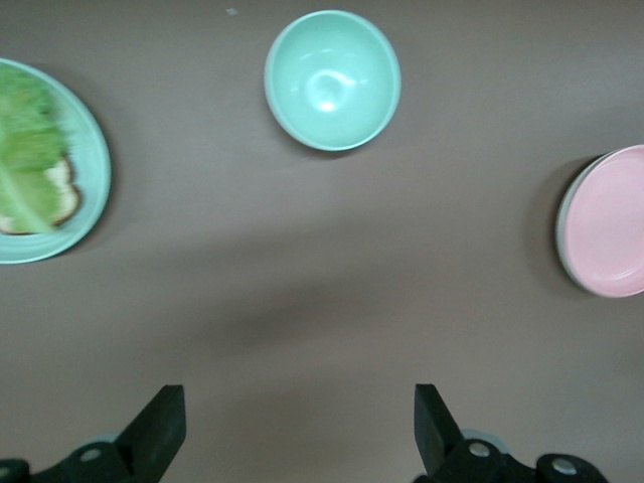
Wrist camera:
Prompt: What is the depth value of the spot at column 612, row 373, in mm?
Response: The spot at column 612, row 373 sits about 567 mm away.

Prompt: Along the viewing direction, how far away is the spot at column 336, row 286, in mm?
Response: 481 mm or so.

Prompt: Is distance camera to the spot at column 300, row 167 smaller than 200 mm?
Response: No

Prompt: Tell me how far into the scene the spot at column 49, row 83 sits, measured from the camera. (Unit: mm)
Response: 382 mm, roughly.

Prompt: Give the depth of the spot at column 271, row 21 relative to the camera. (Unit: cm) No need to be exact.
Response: The spot at column 271, row 21 sits about 42 cm away.

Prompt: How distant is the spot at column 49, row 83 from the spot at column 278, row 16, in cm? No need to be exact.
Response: approx 24 cm

